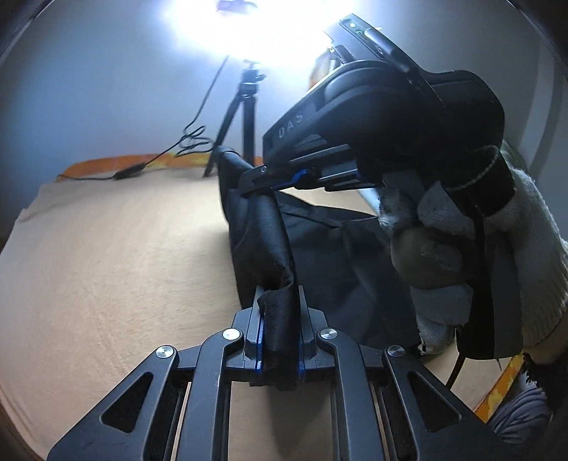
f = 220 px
Is pixel [172, 79] or pixel [102, 246] the nearer one?
Options: pixel [102, 246] | pixel [172, 79]
pixel [102, 246]
Checking: how far is the peach-covered bed at [107, 266] from my camera right now?
Options: 4.0 centimeters | 18.6 centimeters | 40.3 centimeters | 8.6 centimeters
18.6 centimeters
How far off is pixel [179, 329] from whoever took this picture?
Options: 31.5 centimeters | 8.1 centimeters | 16.0 centimeters
16.0 centimeters
